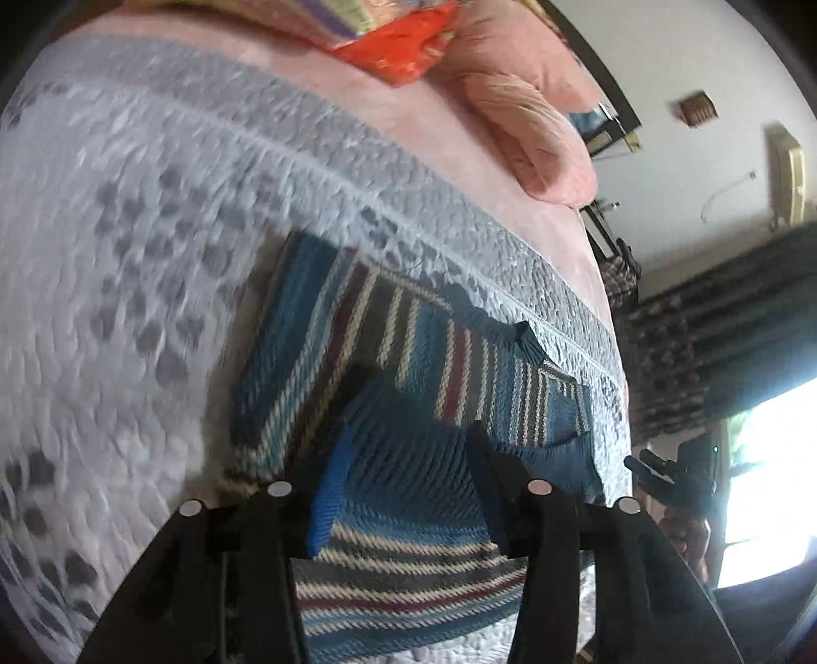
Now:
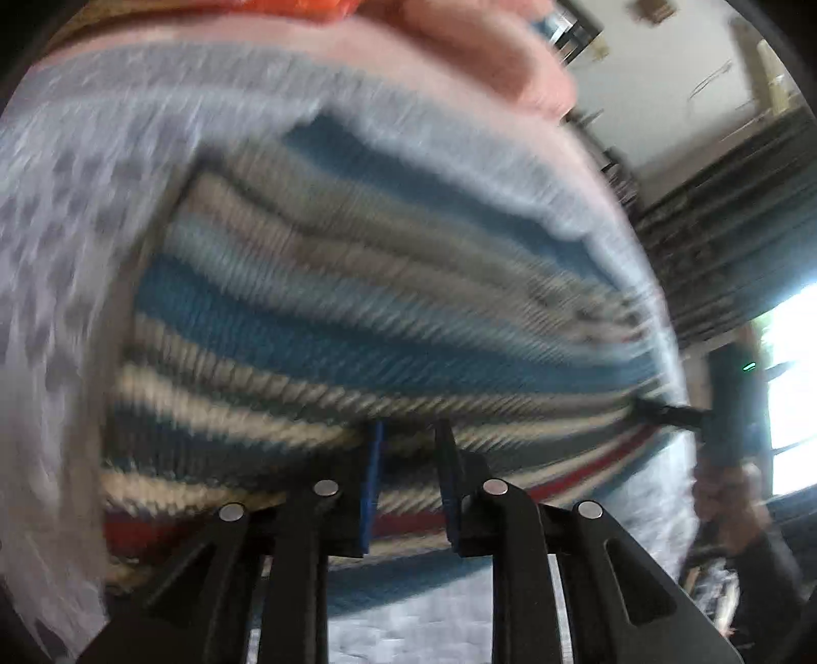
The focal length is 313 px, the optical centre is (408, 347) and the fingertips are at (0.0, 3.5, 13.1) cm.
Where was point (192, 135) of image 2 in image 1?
[285, 197]
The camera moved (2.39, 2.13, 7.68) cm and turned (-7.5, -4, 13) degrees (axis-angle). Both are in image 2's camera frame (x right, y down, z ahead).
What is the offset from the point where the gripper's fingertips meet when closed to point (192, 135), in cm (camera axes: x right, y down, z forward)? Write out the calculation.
In image 1: (285, 197)
Lens distortion: too large to triangulate
Estimated depth: about 13.5 cm
Right of the camera: about -14.5 cm
Down from the camera: about -14.3 cm
Offset = (right, down, depth) - fingertips = (-14.5, -14.3, 13.5) - (0.0, 3.5, 13.1) = (-14.5, -17.8, 0.4) cm
Between the fingers? no
